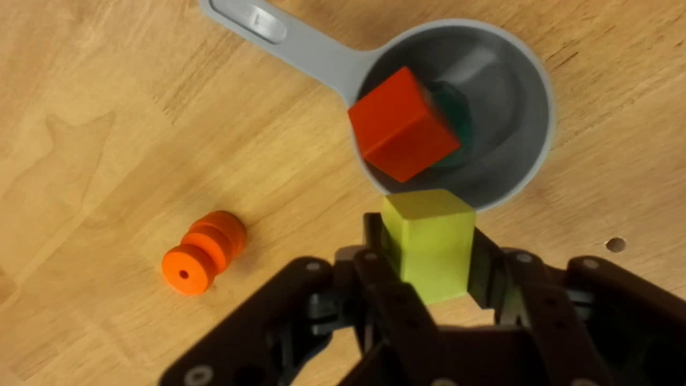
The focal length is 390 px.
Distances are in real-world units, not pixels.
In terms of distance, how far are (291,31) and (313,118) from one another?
77mm

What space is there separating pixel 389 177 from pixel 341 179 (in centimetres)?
6.6

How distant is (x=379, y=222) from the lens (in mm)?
155

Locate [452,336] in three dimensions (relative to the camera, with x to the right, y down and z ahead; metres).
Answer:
(0.026, 0.033, 0.093)

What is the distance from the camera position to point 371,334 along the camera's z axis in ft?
0.340

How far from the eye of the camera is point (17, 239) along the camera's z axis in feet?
1.177

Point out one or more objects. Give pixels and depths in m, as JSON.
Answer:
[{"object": "dark green block", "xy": [456, 114], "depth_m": 0.199}, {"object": "orange block", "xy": [399, 125], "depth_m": 0.155}, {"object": "yellow block", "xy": [437, 252], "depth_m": 0.142}]

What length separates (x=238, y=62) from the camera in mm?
245

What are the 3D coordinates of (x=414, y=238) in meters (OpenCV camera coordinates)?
(0.025, 0.015, 0.139)

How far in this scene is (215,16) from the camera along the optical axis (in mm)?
182

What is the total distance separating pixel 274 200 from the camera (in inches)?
10.90

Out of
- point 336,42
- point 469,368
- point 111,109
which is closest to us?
point 469,368

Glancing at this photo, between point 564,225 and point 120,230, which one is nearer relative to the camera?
point 564,225

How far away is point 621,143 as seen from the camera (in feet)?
0.687

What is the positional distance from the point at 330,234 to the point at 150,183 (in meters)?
0.143

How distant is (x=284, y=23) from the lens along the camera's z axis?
174 mm

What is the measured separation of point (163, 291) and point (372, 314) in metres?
0.295

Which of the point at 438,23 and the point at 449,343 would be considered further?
the point at 438,23
